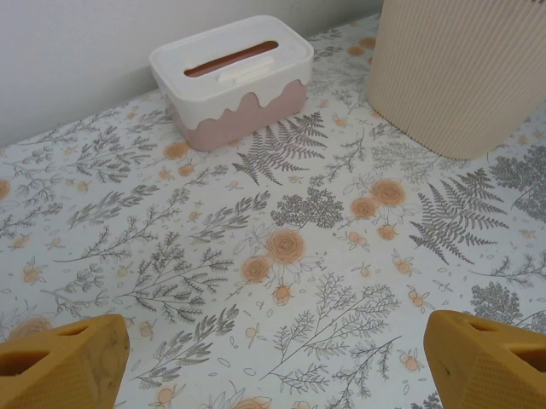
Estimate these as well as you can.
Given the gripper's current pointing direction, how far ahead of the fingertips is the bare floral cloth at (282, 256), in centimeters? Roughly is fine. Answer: 24
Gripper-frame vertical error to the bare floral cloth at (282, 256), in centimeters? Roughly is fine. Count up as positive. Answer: -13
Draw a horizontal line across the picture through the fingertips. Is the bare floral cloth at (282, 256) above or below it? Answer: above
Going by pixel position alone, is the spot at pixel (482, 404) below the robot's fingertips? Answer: yes
